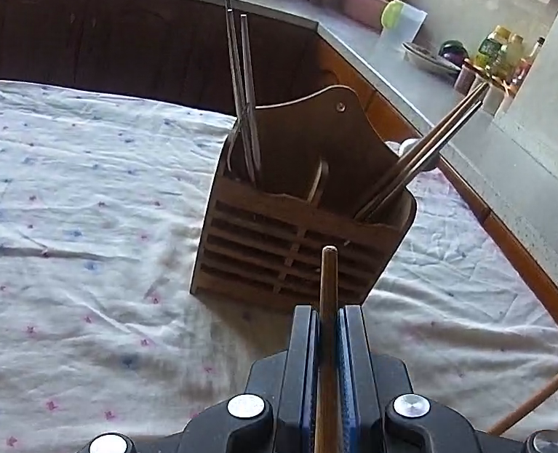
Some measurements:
what depth is the slatted wooden utensil holder at pixel (247, 238) at
(Unit: cm) Number only.
=> 33.4
What's the distance to the spot at pixel (214, 199) from the camera position? (Unit: cm) Number only.
=> 31.6
Which one is closer to the lens, the spot at pixel (134, 130) or the spot at pixel (193, 24), in this image?
=> spot at pixel (134, 130)
Work out how far the spot at pixel (521, 153) is from the camera's viewpoint. (Unit: cm) Number only.
=> 88.6
What is the distance between the camera and the spot at pixel (329, 54)? (Unit: cm) Number only.
=> 121.7
Between the slatted wooden utensil holder at pixel (247, 238) and the spot at pixel (193, 24), what's the distance? (Unit: cm) Number only.
=> 109.6
